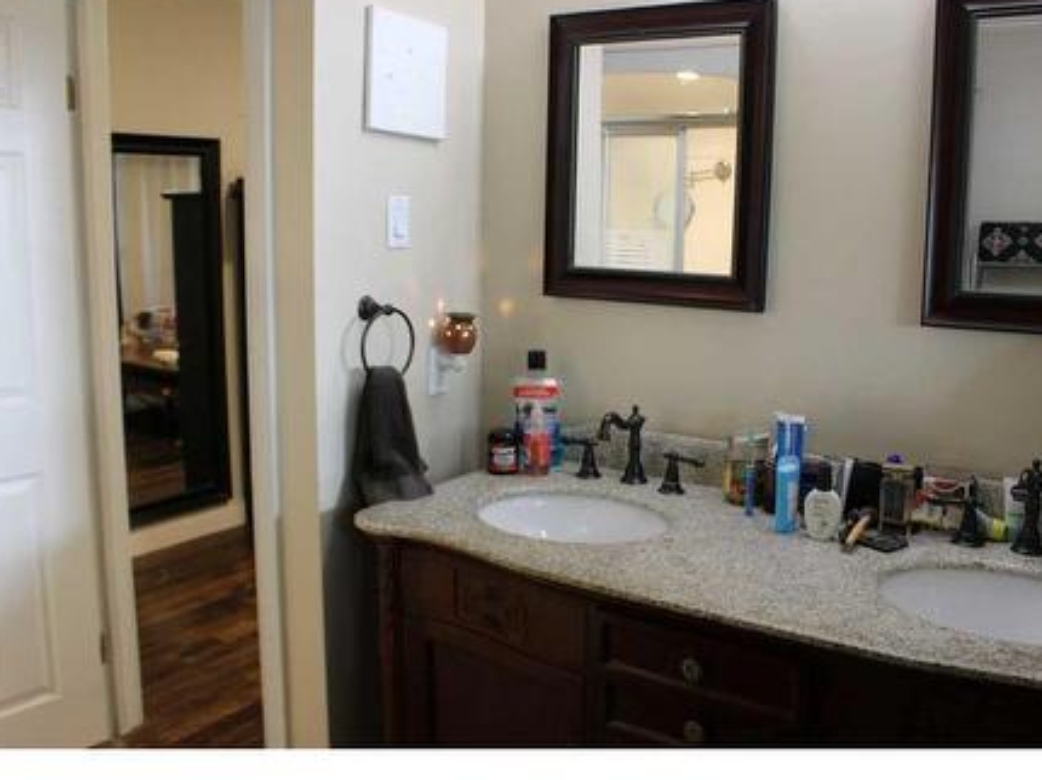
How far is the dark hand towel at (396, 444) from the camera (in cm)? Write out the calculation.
Opposite edges: (369, 367), (403, 500)
True span ≈ 27.3 cm
Apparent span = √((403 - 369)² + (500 - 367)²) = 137 px
Focal length ≈ 930 px
Depth = focal length × true span / apparent span = 930 × 27.3 / 137 = 185.3 cm
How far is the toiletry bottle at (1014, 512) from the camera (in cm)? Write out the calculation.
Opposite edges: (1009, 476), (1013, 541)
True span ≈ 11.2 cm
Apparent span = √((1013 - 1009)² + (541 - 476)²) = 65 px
Depth = focal length × true span / apparent span = 930 × 11.2 / 65 = 160.2 cm
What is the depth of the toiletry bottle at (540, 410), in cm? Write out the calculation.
Opposite edges: (536, 348), (537, 473)
True span ≈ 27.5 cm
Apparent span = √((537 - 536)² + (473 - 348)²) = 125 px
Depth = focal length × true span / apparent span = 930 × 27.5 / 125 = 204.6 cm
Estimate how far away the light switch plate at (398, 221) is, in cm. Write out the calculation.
Opposite edges: (398, 194), (398, 249)
True span ≈ 11.2 cm
Apparent span = 249 - 194 = 55 px
Depth = focal length × true span / apparent span = 930 × 11.2 / 55 = 189.4 cm
